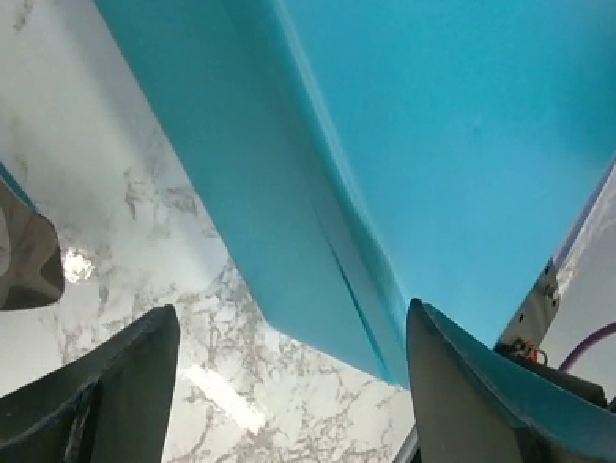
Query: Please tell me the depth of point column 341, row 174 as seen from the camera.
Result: 13.0 cm
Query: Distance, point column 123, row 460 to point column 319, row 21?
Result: 8.6 cm
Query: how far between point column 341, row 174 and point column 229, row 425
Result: 13.3 cm
